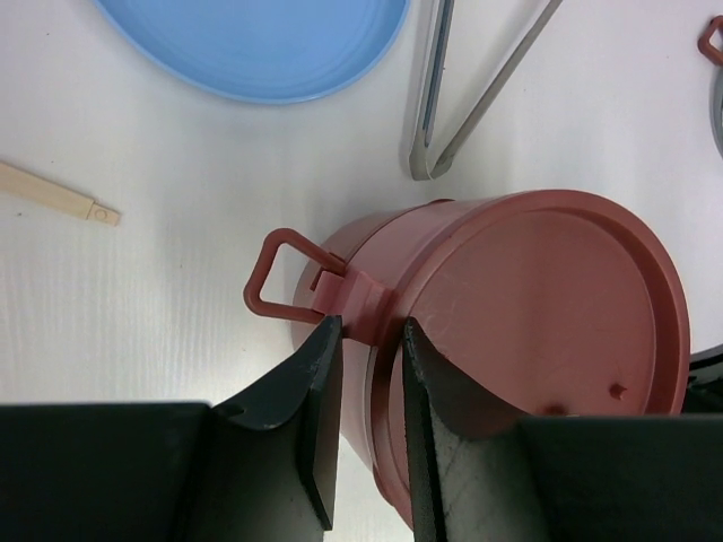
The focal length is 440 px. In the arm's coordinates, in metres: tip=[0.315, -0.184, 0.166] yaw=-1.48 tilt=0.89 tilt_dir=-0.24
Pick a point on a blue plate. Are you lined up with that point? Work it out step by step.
Blue plate: pixel (261, 46)
Going straight down, the gripper lands at: (370, 328)
Gap right in the image ≈ -0.015 m
Gap up in the image ≈ 0.153 m
Image right, in the arm's axes = (cos(yaw), sin(yaw)) = (cos(-1.48), sin(-1.48)) = (0.091, -0.996)
Image up, in the arm's axes = (-sin(yaw), cos(yaw)) = (0.996, 0.091)
Move = gap right * image right + gap up * image up = -0.015 * (0.091, -0.996) + 0.153 * (0.996, 0.091) = (0.151, 0.029) m
New position = tip + move = (0.315, -0.184) + (0.151, 0.029) = (0.466, -0.155) m
Length of the move = sqrt(0.151^2 + 0.029^2) = 0.154 m
Lined up (within 0.02 m)? 0.154 >= 0.02, so no
